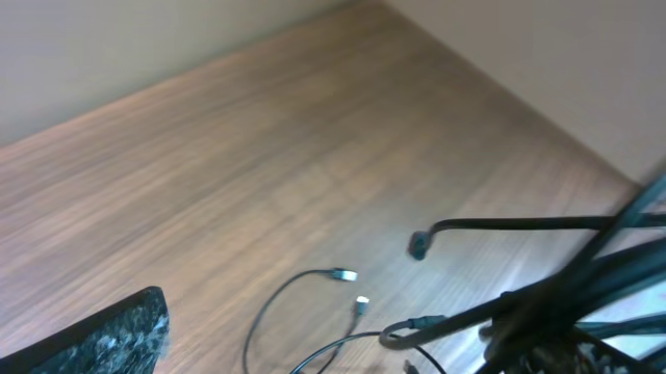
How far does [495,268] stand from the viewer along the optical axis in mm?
507

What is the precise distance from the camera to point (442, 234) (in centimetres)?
52.0

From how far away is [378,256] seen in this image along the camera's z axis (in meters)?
0.481

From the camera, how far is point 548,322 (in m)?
0.074

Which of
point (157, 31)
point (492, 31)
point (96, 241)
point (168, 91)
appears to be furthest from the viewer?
point (492, 31)

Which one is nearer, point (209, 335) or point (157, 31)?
point (209, 335)

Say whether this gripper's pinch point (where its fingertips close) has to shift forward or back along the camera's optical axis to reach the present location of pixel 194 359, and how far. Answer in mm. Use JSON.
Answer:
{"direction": "forward", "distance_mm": 278}

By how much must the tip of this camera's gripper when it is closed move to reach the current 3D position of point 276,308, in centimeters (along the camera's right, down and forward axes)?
(-7.0, 11.6, 32.3)

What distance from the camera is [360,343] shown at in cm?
41.5

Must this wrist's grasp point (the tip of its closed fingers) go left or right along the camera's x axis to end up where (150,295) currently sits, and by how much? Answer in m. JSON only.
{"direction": "left", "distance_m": 0.047}

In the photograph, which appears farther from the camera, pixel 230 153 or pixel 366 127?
pixel 366 127

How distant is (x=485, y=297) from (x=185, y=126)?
1.709 feet

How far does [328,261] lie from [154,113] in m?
0.360

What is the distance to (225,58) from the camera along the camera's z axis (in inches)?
24.66

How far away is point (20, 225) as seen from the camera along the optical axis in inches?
16.13

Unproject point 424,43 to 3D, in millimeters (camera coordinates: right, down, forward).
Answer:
(209, -335, 777)

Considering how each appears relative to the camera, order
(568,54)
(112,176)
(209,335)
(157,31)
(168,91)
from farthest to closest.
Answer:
(568,54), (168,91), (157,31), (112,176), (209,335)

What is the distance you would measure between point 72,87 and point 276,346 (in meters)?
0.468

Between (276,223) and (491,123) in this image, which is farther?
(491,123)

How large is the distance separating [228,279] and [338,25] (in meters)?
0.597

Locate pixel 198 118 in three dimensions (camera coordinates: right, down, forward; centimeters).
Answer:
(-21.9, -11.1, 54.5)

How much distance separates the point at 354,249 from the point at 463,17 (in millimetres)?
589

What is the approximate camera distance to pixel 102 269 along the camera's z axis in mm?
403

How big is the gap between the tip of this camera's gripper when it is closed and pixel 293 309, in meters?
0.350

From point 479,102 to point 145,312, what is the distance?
744mm

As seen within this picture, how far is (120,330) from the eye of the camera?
75 millimetres

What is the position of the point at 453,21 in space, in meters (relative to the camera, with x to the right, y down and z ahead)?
(0.270, -0.377, 0.757)
